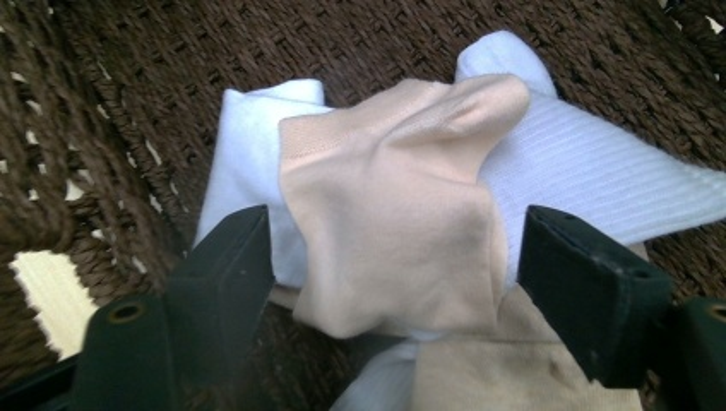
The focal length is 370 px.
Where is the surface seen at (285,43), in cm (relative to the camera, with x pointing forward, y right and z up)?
(18.2, -3.8, 8.0)

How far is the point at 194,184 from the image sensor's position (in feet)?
0.576

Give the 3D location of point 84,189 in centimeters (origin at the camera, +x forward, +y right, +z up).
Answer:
(12.4, -9.3, 0.6)

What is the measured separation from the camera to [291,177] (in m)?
0.145

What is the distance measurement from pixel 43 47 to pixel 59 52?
1.2 centimetres

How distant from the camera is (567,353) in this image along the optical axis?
133 millimetres

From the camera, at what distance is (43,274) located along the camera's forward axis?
18.0 centimetres

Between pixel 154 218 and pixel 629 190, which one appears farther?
pixel 154 218

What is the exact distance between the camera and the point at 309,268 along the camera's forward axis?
0.143 metres

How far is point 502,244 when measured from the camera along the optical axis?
0.134m

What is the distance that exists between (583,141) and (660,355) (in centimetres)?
8.8

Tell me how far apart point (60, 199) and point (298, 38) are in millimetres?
122

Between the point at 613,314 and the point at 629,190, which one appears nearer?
the point at 613,314

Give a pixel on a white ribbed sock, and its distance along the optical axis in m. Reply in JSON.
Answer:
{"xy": [589, 177], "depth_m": 0.131}

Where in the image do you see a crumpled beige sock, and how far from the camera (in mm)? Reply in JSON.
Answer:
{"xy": [389, 221], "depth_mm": 125}

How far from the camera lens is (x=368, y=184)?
12.8 centimetres

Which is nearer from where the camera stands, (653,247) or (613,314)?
(613,314)

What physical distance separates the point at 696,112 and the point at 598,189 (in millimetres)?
83

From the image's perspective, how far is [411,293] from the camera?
5.01 inches
